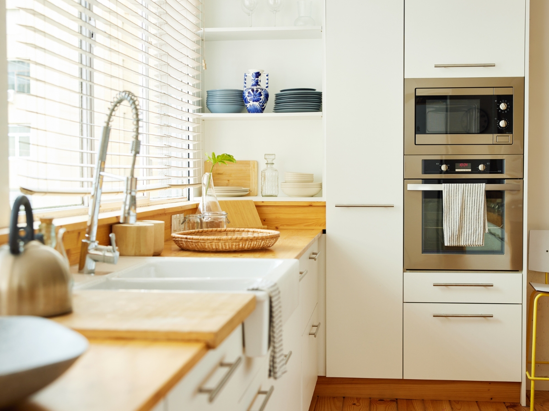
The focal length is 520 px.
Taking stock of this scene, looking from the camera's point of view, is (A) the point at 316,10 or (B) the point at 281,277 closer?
(B) the point at 281,277

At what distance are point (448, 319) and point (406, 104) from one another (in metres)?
1.09

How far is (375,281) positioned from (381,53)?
1142mm

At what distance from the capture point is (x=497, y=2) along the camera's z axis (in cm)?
245

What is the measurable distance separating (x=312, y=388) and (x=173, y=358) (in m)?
1.86

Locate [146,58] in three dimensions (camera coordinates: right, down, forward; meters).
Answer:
(-0.61, -0.70, 2.47)

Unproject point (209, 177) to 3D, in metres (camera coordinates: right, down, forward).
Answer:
(-0.32, -0.14, 2.52)

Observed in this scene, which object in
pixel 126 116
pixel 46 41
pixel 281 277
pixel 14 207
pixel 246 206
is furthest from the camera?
pixel 246 206

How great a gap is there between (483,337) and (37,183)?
2.12 m

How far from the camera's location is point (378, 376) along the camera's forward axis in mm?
2622

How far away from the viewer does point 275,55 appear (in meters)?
3.11

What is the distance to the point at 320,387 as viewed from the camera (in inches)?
107

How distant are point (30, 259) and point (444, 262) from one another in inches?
81.9

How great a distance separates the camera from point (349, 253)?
2.61 m

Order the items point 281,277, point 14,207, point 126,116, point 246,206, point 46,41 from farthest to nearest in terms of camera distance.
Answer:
1. point 246,206
2. point 126,116
3. point 46,41
4. point 281,277
5. point 14,207

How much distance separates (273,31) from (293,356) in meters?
1.86

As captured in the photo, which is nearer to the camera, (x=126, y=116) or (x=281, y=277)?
(x=281, y=277)

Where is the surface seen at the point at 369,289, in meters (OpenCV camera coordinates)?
(0.48, 0.43, 2.60)

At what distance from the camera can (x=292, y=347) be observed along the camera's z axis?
1801mm

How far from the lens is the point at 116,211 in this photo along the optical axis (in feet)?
6.60

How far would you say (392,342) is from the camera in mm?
2597

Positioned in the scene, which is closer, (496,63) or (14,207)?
(14,207)

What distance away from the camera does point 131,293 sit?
1122mm
